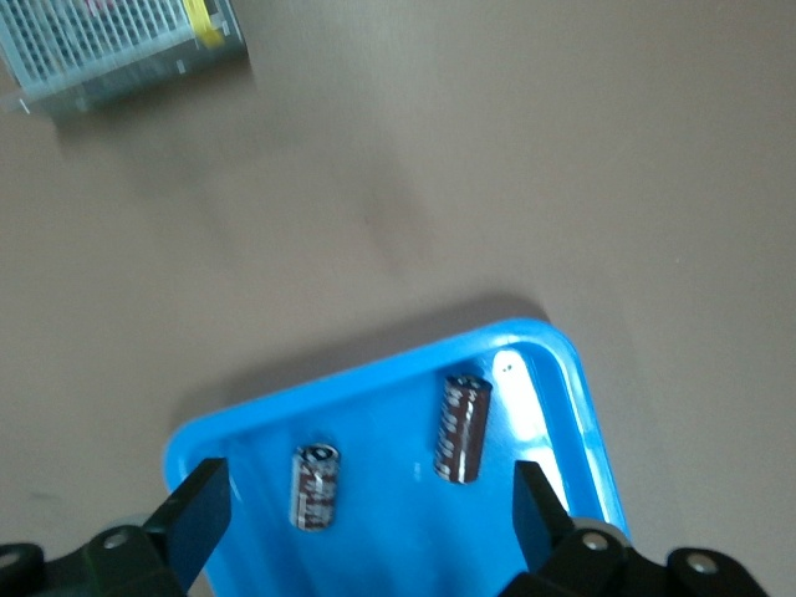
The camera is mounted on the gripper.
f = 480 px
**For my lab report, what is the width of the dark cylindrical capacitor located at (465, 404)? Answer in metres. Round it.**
0.03 m

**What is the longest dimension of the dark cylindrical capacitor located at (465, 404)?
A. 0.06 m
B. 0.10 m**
A

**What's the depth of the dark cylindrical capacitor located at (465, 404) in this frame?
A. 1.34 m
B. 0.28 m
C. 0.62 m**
B

